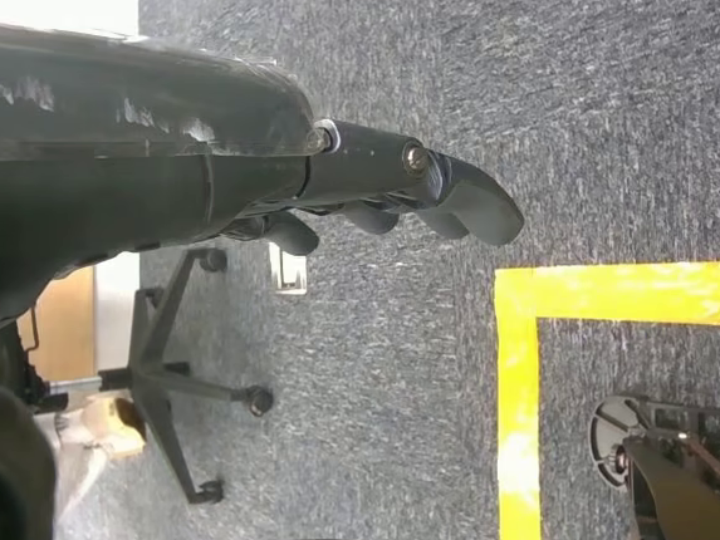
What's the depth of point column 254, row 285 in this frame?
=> 35 inches
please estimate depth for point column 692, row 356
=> 17 inches
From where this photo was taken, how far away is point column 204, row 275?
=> 39 inches
